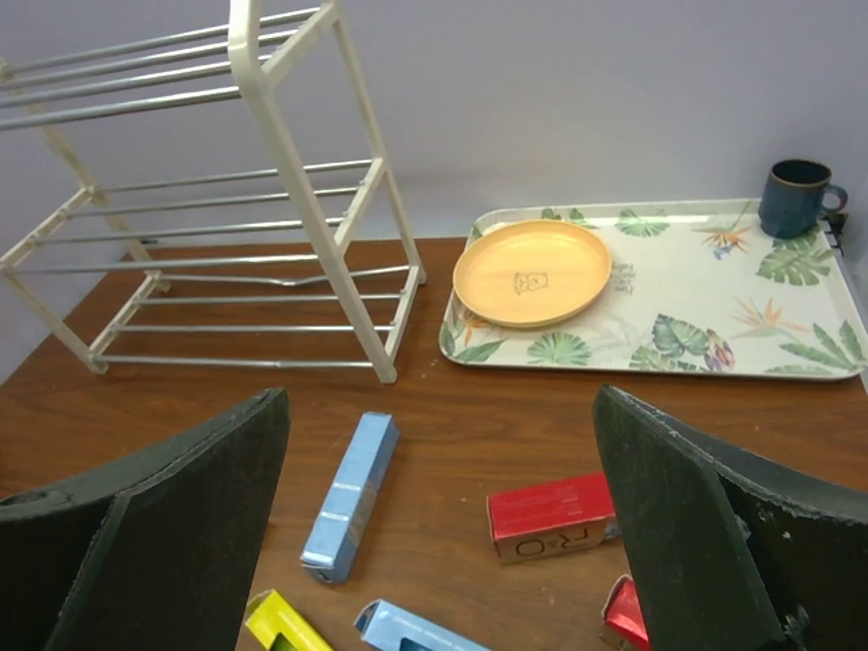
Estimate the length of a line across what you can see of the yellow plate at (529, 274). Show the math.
True size ≈ 19.9 cm
Edges: (458, 298), (606, 249)
Size in the image = √((606 − 458)² + (298 − 249)²) = 156 px
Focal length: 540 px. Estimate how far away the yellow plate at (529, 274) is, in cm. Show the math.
Depth = focal length × true size ÷ size in the image = 540 × 19.9 ÷ 156 = 68.9 cm
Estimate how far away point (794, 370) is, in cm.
53.0
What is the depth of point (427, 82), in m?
0.694
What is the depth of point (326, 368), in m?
0.670
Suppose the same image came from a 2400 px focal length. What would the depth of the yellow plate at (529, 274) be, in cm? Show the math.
Depth = focal length × true size ÷ size in the image = 2400 × 19.9 ÷ 156 = 306.2 cm
